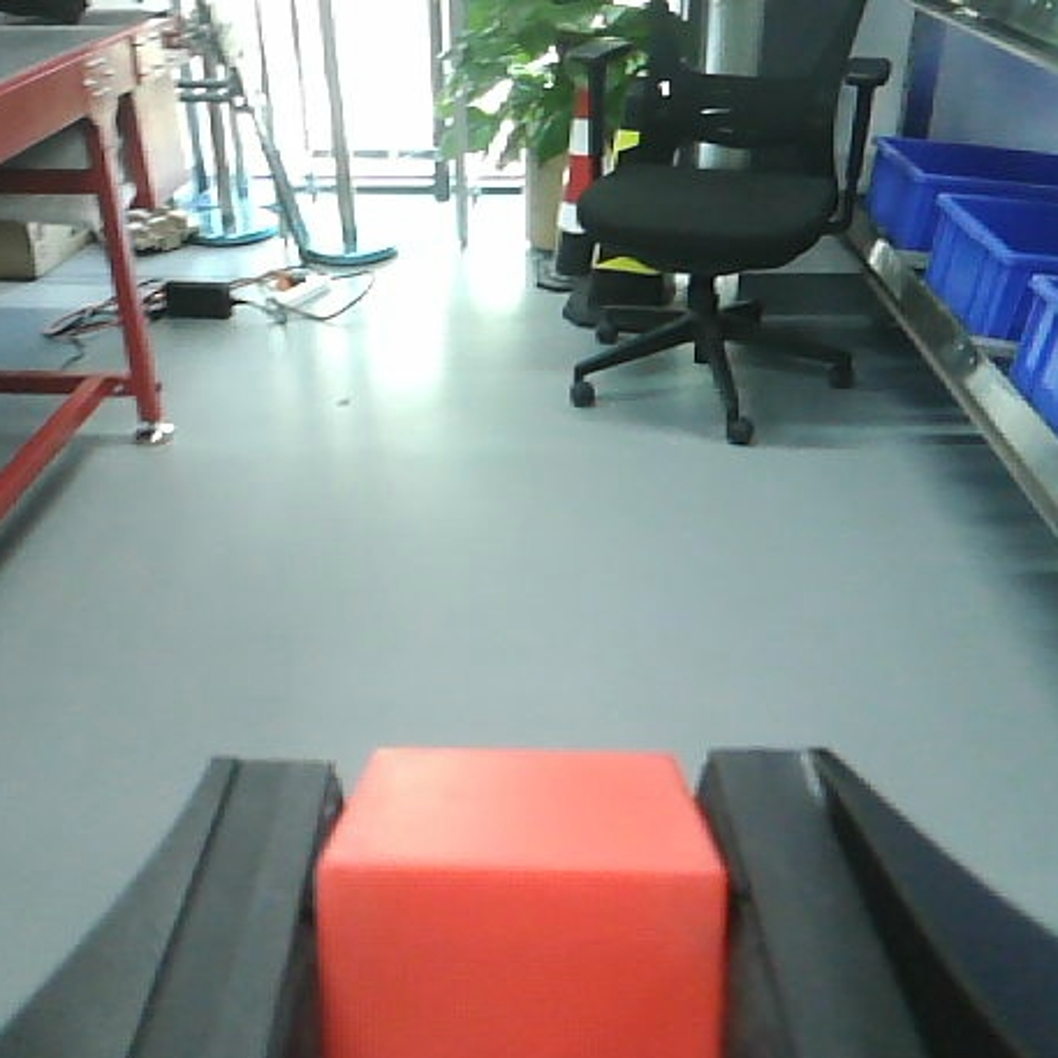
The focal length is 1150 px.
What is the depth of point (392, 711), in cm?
168.4
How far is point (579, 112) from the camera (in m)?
3.061
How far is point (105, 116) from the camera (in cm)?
212.9
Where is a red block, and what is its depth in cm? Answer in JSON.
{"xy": [519, 904], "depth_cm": 8.8}
